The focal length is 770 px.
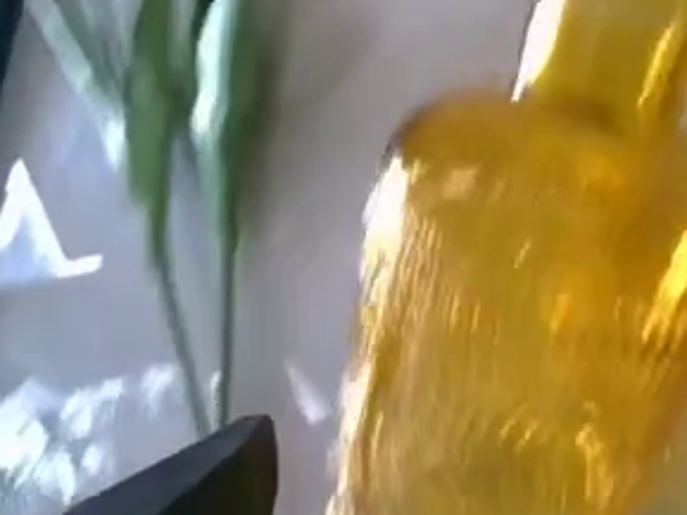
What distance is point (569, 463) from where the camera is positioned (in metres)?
0.110

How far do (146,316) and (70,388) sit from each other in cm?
13.7

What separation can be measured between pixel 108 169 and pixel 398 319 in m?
0.265

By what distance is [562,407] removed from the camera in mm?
108

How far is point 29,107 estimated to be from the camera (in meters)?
0.403

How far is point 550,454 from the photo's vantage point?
0.362 ft

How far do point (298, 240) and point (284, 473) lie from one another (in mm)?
100

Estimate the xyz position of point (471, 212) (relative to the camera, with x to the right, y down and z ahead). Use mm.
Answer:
(18, -6, 108)

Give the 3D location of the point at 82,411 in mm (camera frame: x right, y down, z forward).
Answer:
(-146, 89, 463)

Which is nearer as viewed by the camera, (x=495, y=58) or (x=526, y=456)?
(x=526, y=456)

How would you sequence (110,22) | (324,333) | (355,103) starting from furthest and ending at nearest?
(110,22)
(324,333)
(355,103)

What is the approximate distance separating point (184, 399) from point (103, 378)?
0.089 meters

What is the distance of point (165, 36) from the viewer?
281 millimetres

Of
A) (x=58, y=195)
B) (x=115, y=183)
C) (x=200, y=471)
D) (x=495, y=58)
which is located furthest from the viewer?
(x=58, y=195)

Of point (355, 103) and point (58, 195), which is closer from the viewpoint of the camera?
point (355, 103)

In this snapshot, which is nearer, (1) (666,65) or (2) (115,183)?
(1) (666,65)

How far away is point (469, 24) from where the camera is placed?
18.0cm

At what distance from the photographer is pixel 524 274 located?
0.106 meters

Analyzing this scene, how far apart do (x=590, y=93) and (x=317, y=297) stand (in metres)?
0.153

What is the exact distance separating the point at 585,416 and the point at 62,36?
31.1cm

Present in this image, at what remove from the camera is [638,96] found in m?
0.108

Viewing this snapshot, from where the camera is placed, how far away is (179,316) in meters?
0.335

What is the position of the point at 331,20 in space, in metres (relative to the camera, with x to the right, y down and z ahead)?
(-0.002, -0.064, 0.218)
